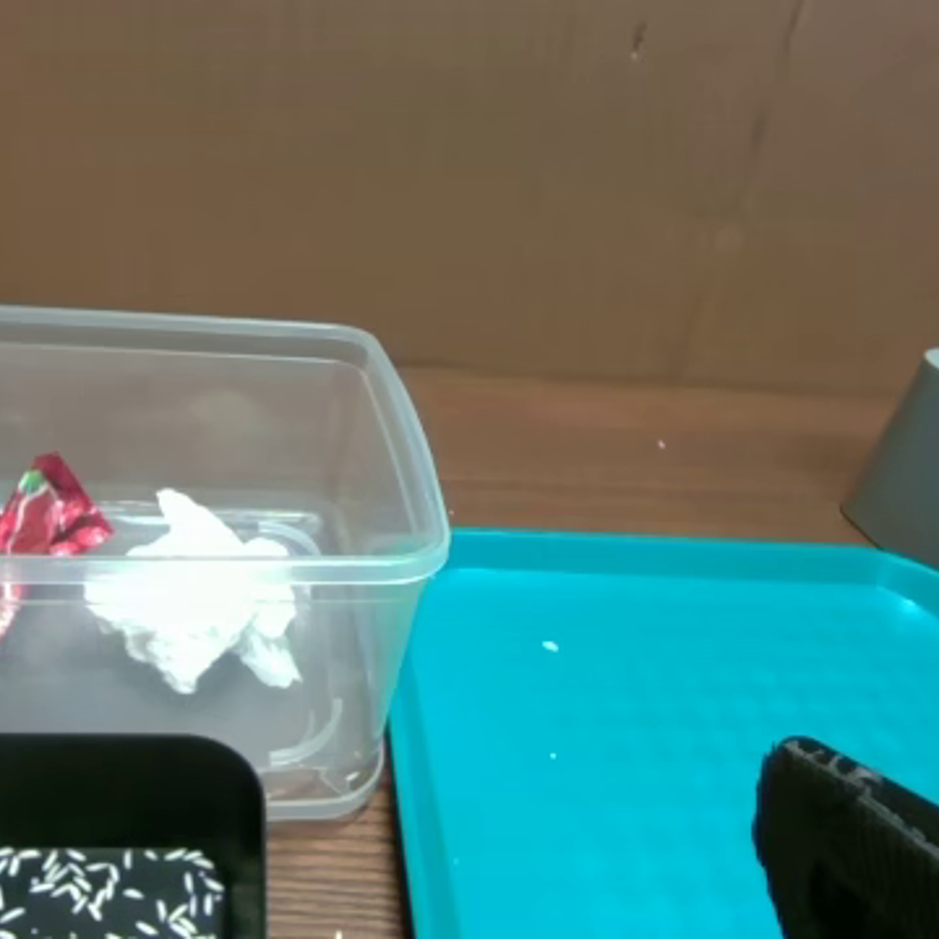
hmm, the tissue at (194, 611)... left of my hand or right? left
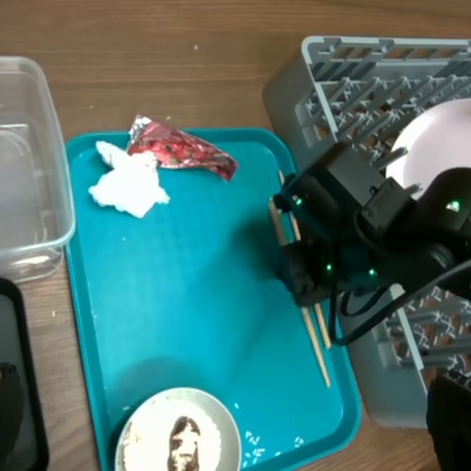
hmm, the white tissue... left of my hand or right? left
